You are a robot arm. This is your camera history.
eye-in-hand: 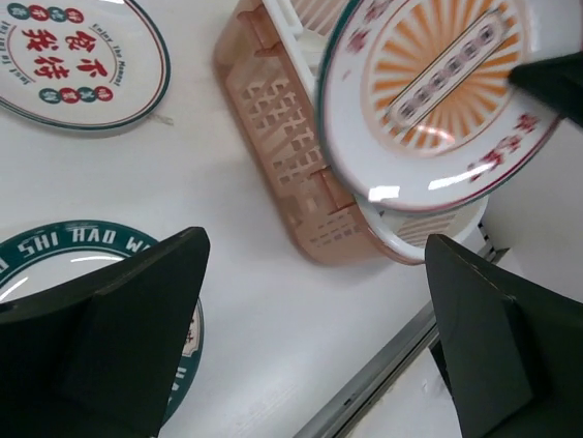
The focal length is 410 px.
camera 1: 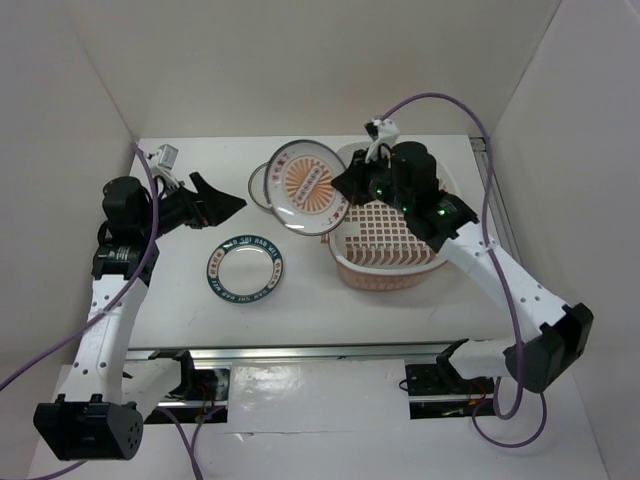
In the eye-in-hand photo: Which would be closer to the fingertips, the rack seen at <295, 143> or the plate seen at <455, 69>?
plate
